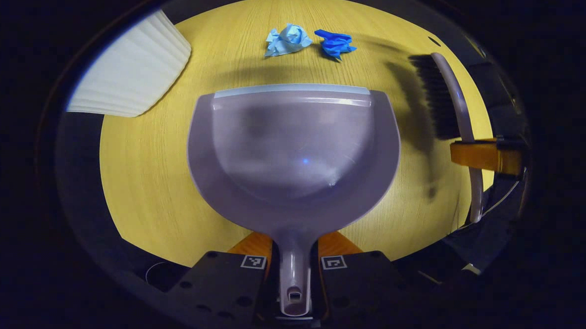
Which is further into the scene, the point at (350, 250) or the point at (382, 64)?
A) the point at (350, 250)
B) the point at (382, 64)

B)

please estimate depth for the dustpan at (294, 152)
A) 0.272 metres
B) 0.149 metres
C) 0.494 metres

B)

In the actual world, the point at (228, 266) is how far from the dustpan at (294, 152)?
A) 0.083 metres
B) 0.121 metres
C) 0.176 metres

B)

